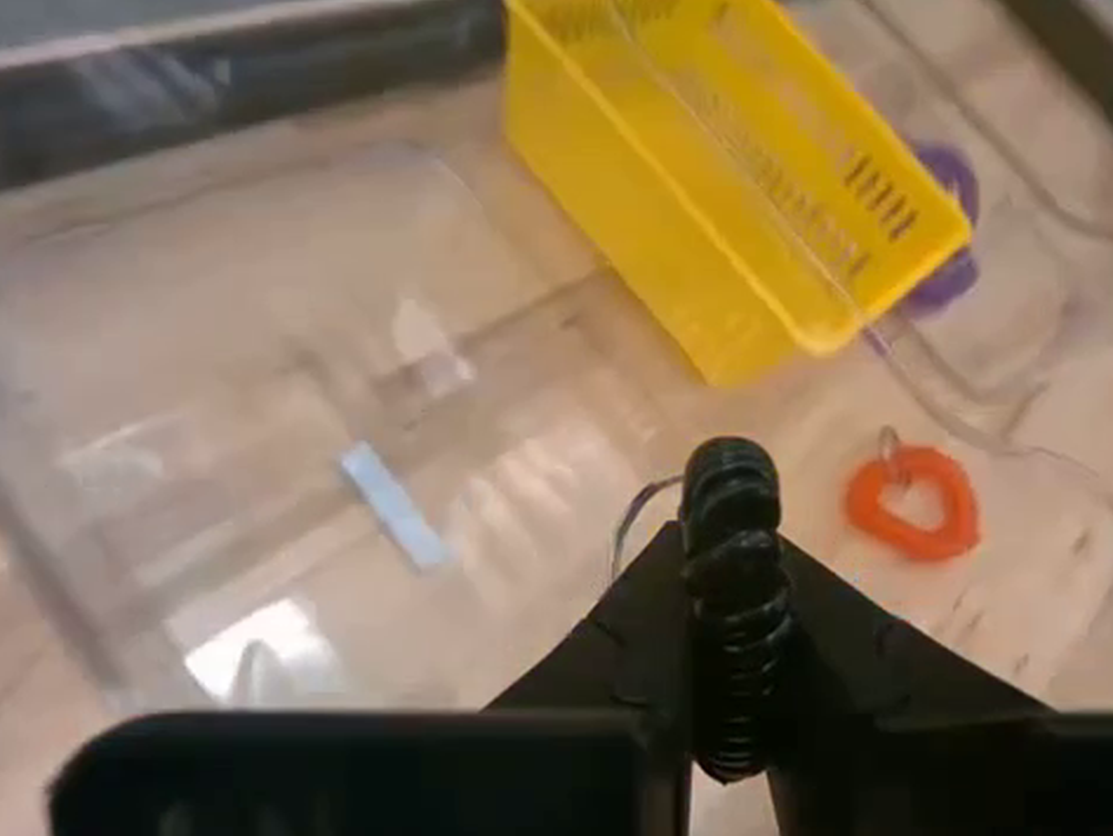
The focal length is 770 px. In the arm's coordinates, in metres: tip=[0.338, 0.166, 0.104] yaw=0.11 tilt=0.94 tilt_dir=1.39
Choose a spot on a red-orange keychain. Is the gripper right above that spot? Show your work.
Red-orange keychain: pixel (911, 465)
Where the gripper would land: (530, 707)
Gap right in the image ~ 0.140 m
Gap up in the image ~ 0.098 m
Image right, in the arm's axes = (cos(yaw), sin(yaw)) = (cos(0.11), sin(0.11)) = (0.994, 0.110)
Image up, in the arm's axes = (-sin(yaw), cos(yaw)) = (-0.110, 0.994)
Move = gap right * image right + gap up * image up = 0.140 * (0.994, 0.110) + 0.098 * (-0.110, 0.994) = (0.128, 0.113) m
Target = tip + move = (0.338, 0.166) + (0.128, 0.113) = (0.466, 0.279) m
Length of the move = sqrt(0.128**2 + 0.113**2) = 0.171 m
Lined up (within 0.02 m)? 0.171 >= 0.02, so no
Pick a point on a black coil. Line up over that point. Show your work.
Black coil: pixel (728, 512)
Where the gripper would land: (530, 707)
Gap right in the image ~ -0.012 m (as if seen from straight overhead; perspective puts the point's pixel right of the landing spot)
Gap up in the image ~ -0.005 m (as if seen from straight overhead; perspective puts the point's pixel above the landing spot)
Image right, in the arm's axes = (cos(yaw), sin(yaw)) = (cos(0.11), sin(0.11)) = (0.994, 0.110)
Image up, in the arm's axes = (-sin(yaw), cos(yaw)) = (-0.110, 0.994)
Move = gap right * image right + gap up * image up = -0.012 * (0.994, 0.110) + (-0.005) * (-0.110, 0.994) = (-0.011, -0.006) m
Target = tip + move = (0.338, 0.166) + (-0.011, -0.006) = (0.327, 0.160) m
Length of the move = sqrt((-0.011)**2 + (-0.006)**2) = 0.013 m
Lined up before moving (within 0.02 m)? 0.013 < 0.02, so yes
